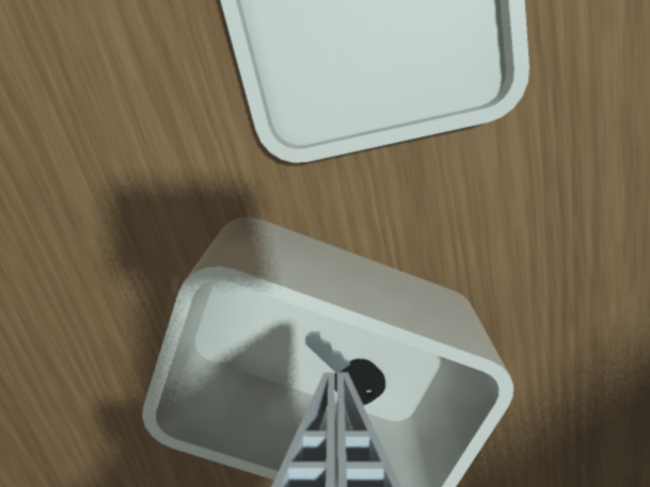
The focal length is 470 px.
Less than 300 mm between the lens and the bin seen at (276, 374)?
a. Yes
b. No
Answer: a
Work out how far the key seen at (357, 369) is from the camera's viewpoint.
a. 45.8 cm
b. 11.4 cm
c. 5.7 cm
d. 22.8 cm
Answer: d
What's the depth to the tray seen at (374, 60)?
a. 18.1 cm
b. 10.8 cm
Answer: a
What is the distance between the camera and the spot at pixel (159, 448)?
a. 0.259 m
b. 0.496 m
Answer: a
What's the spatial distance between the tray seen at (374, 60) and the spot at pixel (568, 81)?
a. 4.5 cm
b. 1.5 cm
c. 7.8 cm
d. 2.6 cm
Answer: c
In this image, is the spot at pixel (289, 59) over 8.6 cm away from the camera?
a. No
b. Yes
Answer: b
